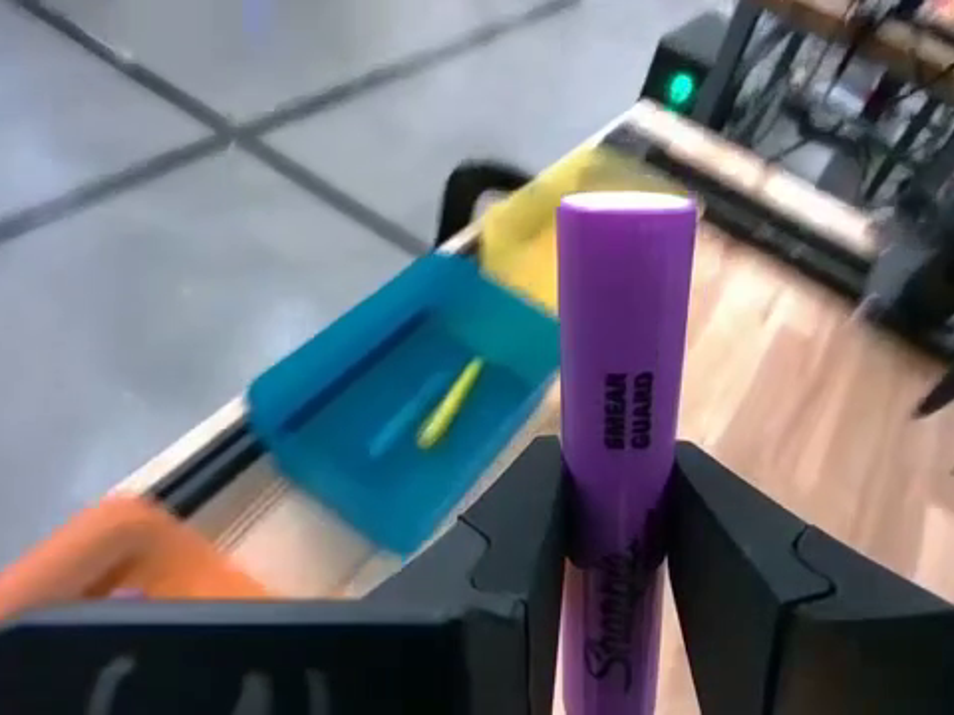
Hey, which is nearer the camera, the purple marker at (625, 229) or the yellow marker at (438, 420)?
the purple marker

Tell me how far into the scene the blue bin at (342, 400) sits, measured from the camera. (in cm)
around 45.1 centimetres

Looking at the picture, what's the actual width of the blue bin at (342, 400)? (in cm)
around 13.7 centimetres

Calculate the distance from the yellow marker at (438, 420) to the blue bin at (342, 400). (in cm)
around 6.8 centimetres

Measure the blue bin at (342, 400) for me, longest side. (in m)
around 0.192 metres

